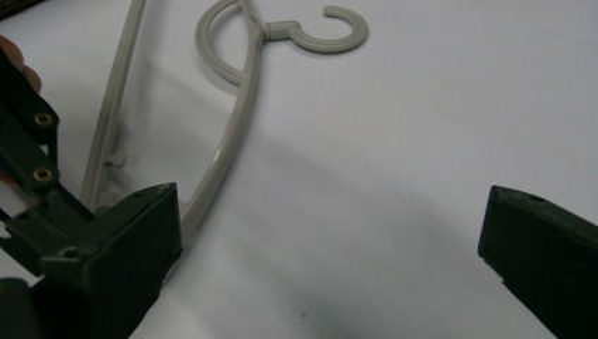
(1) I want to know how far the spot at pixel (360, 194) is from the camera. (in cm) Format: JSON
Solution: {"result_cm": 16.4}
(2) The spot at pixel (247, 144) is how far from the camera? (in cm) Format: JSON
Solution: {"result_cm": 18.7}
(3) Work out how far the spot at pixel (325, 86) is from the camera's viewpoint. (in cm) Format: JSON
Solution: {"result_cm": 21.2}
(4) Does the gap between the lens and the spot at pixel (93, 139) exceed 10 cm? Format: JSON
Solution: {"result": true}
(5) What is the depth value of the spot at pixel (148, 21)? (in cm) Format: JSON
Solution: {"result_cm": 27.7}
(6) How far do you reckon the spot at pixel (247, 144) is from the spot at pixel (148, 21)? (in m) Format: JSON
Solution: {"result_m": 0.182}
